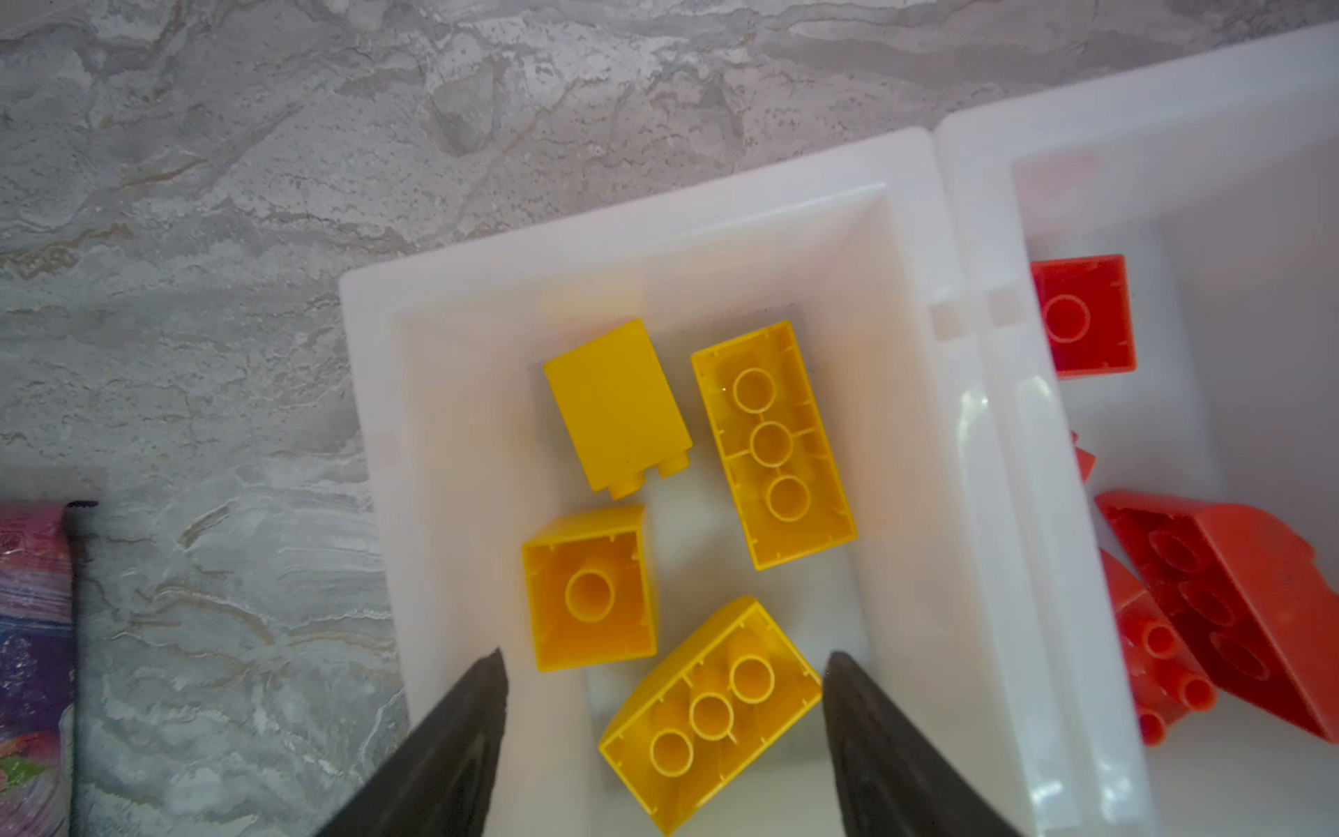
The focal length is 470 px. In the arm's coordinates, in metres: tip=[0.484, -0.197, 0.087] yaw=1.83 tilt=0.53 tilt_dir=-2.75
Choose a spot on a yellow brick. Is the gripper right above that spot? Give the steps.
Yellow brick: at (732, 687)
Going straight down, the gripper lands at: (675, 580)
Offset right in the picture ≈ 0.018 m
Offset up in the picture ≈ -0.023 m
Picture right, in the arm's axes = (cos(yaw), sin(yaw)) = (cos(1.83), sin(1.83)) = (-0.256, 0.967)
Picture up, in the arm's axes = (-sin(yaw), cos(yaw)) = (-0.967, -0.256)
Move = offset right · picture right + offset up · picture up = 0.018 · (-0.256, 0.967) + (-0.023) · (-0.967, -0.256) = (0.018, 0.023) m
New position = tip + move = (0.484, -0.197) + (0.018, 0.023) = (0.502, -0.174) m
Length of the move = √(0.018² + 0.023²) = 0.029 m
Lined up (within 0.02 m)? 0.029 ≥ 0.02, so no
